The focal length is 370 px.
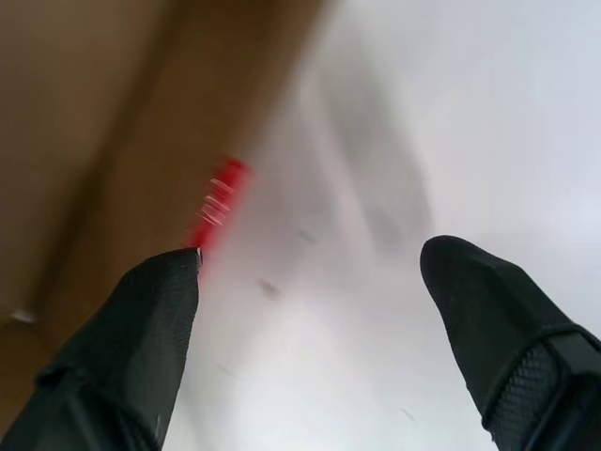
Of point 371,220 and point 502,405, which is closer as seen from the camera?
point 502,405

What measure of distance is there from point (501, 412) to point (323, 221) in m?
0.077

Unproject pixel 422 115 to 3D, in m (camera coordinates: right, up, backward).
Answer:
(0.042, 0.036, -0.123)

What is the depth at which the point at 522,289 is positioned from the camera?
0.225ft

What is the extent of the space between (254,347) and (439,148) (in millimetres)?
93

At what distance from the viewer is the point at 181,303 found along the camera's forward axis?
0.258 ft

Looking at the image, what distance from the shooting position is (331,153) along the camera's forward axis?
0.127m

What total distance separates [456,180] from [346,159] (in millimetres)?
37

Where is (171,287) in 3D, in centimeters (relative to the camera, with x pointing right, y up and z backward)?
(-2.5, -1.3, -7.4)

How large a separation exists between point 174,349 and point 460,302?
0.201 feet

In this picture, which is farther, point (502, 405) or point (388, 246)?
point (388, 246)

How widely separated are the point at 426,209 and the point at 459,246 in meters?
0.036

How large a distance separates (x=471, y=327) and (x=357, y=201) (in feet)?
0.201

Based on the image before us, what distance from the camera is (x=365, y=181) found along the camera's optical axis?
5.01 inches

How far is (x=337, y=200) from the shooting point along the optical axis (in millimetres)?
128

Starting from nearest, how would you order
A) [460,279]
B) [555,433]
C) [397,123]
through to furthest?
1. [555,433]
2. [460,279]
3. [397,123]

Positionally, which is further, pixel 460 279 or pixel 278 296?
pixel 278 296

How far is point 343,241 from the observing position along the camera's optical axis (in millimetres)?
128

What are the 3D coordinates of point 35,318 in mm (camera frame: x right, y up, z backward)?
(-105, -39, -148)

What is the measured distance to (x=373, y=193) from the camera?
0.416 feet

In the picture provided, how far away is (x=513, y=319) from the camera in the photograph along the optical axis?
0.065 m

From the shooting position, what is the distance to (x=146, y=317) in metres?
0.064

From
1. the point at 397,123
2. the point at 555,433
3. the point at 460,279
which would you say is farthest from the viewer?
the point at 397,123
